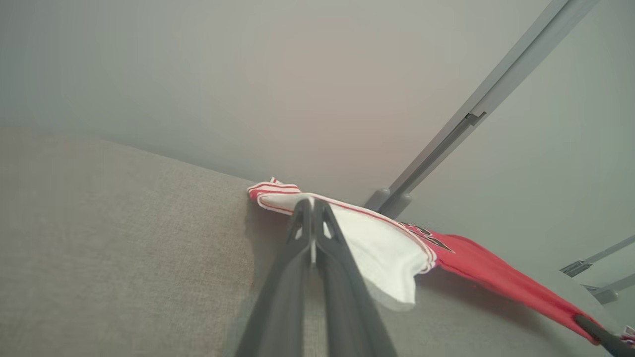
[request] Estimate how far the surface at (433,322) lies from the surface at (462,344) in the physical scene. A rough figure will do. Tell me briefly.
[reply] Roughly 3 cm in a straight line.
[request] What depth does the camera see the surface at (239,85) at? A rough figure will do. Tell me briefly.
[reply] Around 35 cm.
[request] Do you think the surface at (129,269) or the surface at (433,322) is closer to the camera? Tell me briefly.
[reply] I'd say the surface at (129,269).
[request] Which is closer to where the photo was taken from, the surface at (544,341) or the surface at (175,287)? Tell me briefly.
[reply] Going with the surface at (175,287).
[request] In this picture, how far from the camera is the surface at (188,53)? A rough figure will do. Tell me briefly.
[reply] That's 31 cm.
[request] Would you say the surface at (462,344) sits under 10 cm away from the camera?
[reply] no
